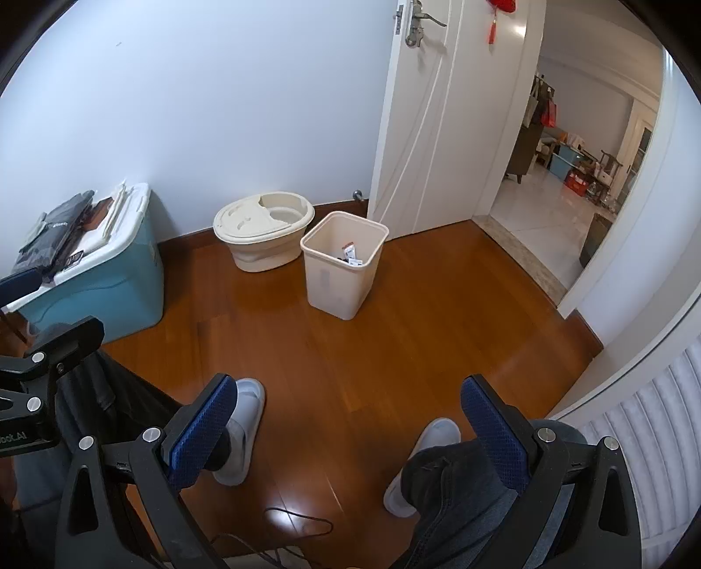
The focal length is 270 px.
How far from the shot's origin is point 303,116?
2.844 ft

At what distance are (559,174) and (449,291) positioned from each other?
4.510m

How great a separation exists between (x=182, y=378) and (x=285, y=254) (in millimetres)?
582

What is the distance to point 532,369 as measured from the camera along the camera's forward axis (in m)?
0.817

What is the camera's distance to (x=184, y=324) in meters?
0.795

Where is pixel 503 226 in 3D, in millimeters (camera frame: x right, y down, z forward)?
(1040, -478, 1536)

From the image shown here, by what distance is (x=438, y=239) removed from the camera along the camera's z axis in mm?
1295

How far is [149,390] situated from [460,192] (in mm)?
1479

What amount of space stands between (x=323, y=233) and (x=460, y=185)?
32.77 inches

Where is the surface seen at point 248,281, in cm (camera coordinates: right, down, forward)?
(-36.6, -6.5, 95.7)

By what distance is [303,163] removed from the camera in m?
1.034

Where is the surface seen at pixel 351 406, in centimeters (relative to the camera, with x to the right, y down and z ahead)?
(1.2, 29.0, 68.4)

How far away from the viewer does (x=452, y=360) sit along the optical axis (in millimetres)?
822

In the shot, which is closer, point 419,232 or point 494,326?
point 494,326

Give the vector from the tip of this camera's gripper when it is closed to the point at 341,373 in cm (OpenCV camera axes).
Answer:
(-1.6, 17.7, 62.2)

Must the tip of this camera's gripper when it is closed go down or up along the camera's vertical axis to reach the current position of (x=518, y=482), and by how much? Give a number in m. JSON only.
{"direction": "down", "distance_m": 0.022}

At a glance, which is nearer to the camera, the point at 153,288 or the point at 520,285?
the point at 153,288

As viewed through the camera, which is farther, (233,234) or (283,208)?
(283,208)

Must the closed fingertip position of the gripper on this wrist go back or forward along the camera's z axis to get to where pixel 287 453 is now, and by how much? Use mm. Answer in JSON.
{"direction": "forward", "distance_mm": 445}

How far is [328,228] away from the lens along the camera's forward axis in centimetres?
87.2

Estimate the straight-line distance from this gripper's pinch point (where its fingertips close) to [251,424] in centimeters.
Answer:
57.2

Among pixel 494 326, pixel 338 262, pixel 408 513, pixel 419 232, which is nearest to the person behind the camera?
pixel 408 513

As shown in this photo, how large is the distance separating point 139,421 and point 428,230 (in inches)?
54.88

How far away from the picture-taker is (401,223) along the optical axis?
1.197 m

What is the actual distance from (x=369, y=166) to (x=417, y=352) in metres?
0.898

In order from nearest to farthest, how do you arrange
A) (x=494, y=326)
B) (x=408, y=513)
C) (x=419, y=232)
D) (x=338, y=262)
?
(x=408, y=513)
(x=338, y=262)
(x=494, y=326)
(x=419, y=232)

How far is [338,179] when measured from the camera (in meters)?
1.180
